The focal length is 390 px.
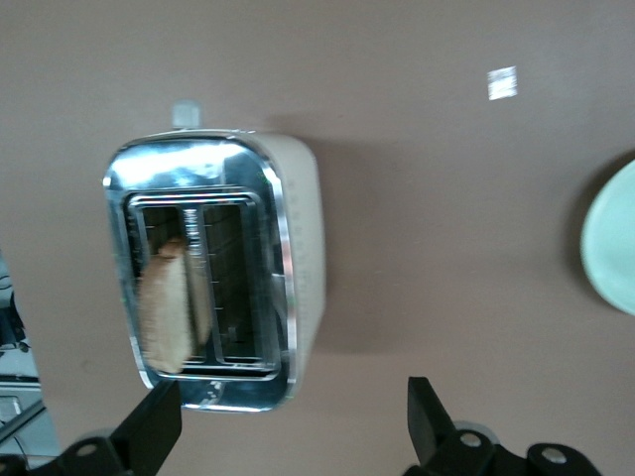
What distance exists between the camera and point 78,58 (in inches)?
18.47

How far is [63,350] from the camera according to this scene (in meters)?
0.59

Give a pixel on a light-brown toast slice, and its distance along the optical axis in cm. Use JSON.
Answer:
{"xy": [167, 312], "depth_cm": 28.8}

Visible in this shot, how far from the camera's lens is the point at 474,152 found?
432 millimetres

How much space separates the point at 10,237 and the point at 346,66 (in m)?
0.53

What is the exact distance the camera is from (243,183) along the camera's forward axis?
0.29 m

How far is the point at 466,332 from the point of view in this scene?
48.7 cm

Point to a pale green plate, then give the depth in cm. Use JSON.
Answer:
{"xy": [613, 243], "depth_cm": 42.5}

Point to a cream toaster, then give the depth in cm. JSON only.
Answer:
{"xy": [303, 249], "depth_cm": 34.5}

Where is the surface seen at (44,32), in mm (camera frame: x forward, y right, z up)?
(468, -338, 257)

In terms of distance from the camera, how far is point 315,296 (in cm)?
41.5

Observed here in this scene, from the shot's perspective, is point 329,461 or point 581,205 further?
point 329,461

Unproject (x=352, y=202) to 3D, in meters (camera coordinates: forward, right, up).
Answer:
(0.467, 0.039, 0.048)

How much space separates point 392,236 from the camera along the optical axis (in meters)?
0.47

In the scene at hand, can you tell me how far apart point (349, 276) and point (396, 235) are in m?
0.08

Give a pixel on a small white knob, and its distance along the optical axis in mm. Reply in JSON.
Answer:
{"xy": [187, 113], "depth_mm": 466}

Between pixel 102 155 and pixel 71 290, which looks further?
pixel 71 290

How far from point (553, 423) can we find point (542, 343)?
119 millimetres

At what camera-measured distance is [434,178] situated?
446mm

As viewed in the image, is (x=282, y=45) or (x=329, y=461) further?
(x=329, y=461)

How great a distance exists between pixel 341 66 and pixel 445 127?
13.5 centimetres

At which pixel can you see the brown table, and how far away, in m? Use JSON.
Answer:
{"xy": [446, 198], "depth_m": 0.450}
